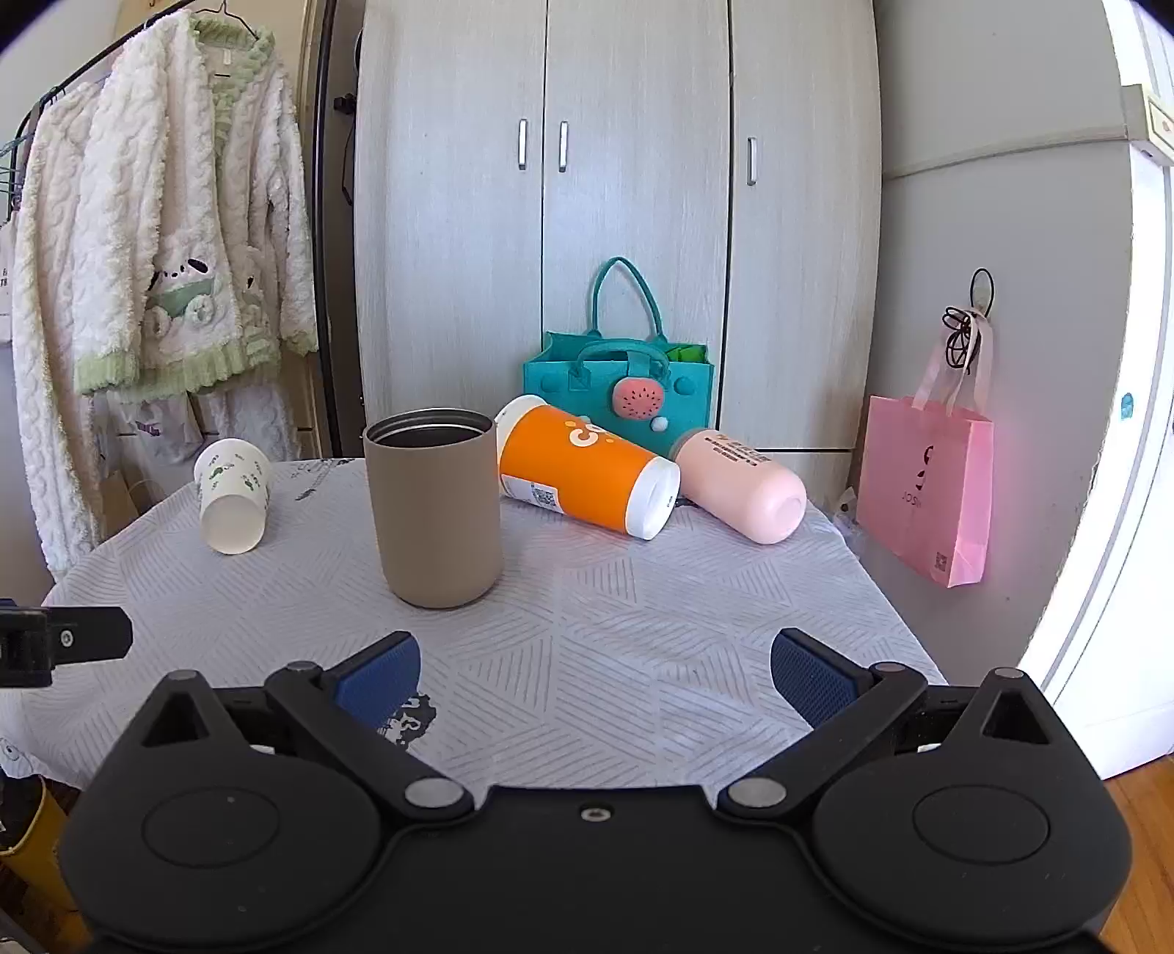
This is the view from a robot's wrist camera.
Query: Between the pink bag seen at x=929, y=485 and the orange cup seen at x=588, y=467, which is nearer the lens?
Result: orange cup
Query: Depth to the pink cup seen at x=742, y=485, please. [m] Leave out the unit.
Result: 0.387
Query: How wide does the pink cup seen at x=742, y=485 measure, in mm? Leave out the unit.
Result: 59
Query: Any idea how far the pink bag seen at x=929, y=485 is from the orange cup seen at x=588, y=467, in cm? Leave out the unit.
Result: 67.4
